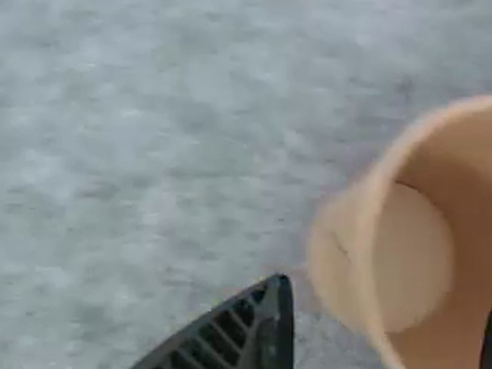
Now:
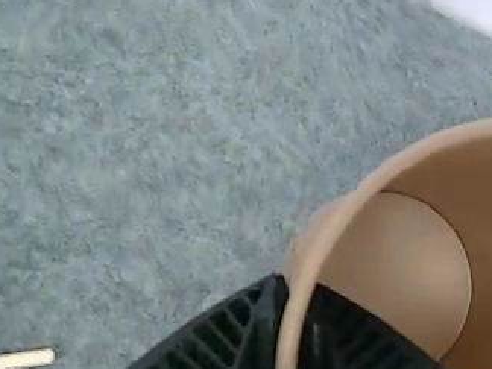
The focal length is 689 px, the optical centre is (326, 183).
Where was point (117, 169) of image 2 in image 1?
out of view
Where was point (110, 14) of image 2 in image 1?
out of view
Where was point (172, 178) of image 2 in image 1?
[73, 26]
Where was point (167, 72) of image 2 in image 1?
out of view
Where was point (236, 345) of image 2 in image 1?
on the gripper
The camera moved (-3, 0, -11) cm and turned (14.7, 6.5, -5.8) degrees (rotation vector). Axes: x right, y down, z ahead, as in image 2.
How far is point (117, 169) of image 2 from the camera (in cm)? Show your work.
In image 1: out of view, so can't triangulate
Depth: about 32.1 cm
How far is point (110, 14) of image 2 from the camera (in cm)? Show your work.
In image 1: out of view, so can't triangulate
Depth: about 34.2 cm
